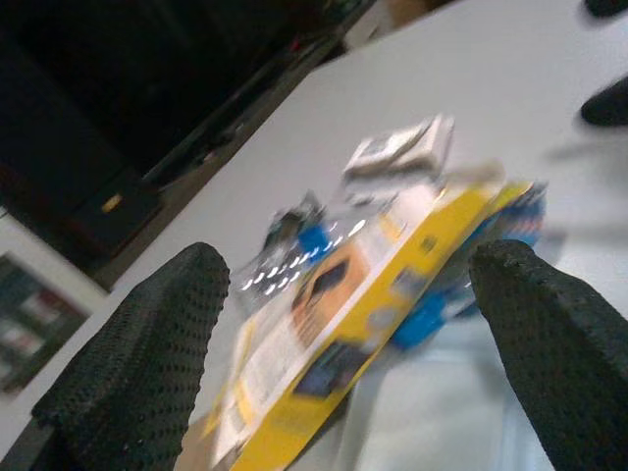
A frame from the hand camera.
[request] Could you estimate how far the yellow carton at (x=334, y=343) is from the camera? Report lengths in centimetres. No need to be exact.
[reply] 19
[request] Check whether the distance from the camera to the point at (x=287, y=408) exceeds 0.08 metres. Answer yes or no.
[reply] yes
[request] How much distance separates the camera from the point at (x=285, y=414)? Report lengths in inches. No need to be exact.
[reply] 8
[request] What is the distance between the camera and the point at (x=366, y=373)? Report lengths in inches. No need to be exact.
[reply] 8
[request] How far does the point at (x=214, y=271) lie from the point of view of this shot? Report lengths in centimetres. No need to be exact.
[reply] 9
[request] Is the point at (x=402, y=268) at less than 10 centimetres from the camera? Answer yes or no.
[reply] no
